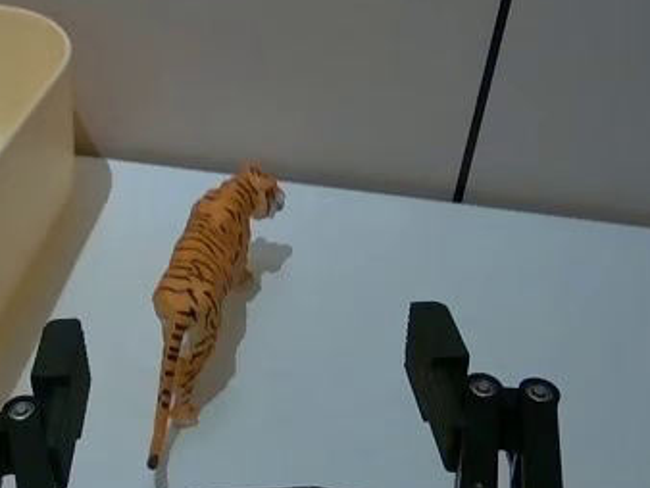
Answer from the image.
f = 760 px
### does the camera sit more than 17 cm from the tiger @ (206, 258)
yes

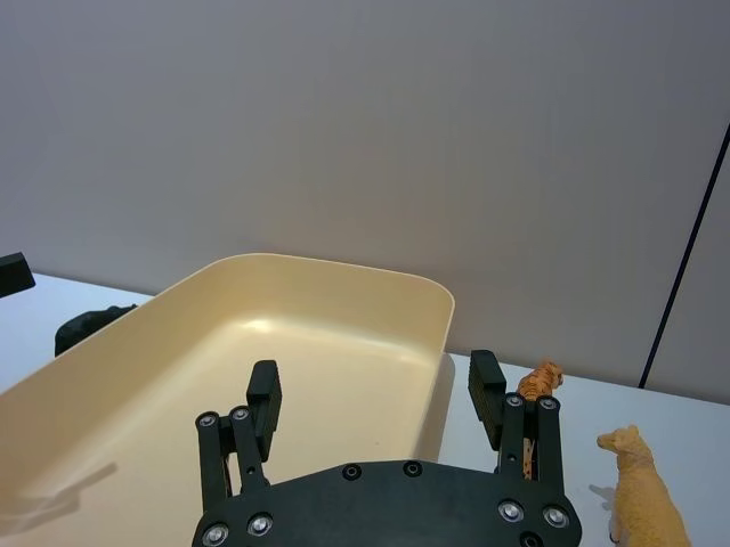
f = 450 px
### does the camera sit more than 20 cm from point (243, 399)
yes

